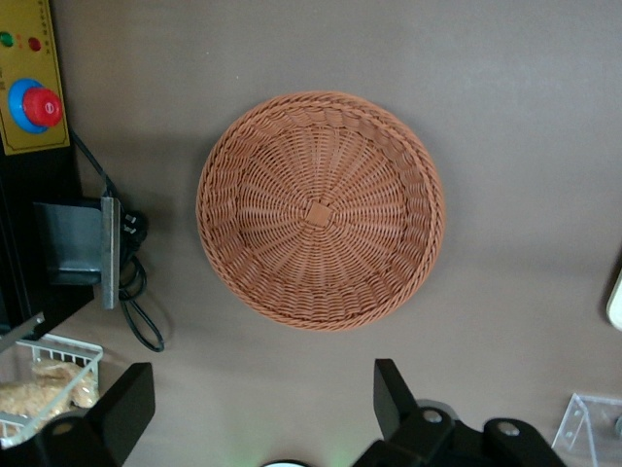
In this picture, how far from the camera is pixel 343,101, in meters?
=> That's 0.394 meters.
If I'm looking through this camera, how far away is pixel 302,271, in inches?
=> About 20.3 inches from the camera.
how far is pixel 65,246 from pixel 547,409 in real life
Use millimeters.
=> Approximately 719 millimeters.
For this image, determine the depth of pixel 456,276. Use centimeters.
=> The camera is 50.9 centimeters from pixel 456,276.
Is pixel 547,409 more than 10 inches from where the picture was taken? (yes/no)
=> yes
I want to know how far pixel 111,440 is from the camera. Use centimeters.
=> That's 11.2 centimeters.
